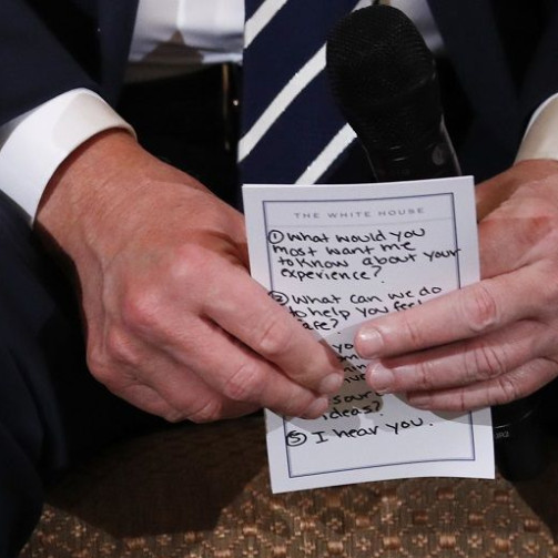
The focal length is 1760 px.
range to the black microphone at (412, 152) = 80.4 cm
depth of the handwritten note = 81.8 cm
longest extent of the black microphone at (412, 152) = 22.3 cm
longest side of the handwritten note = 13.7 cm
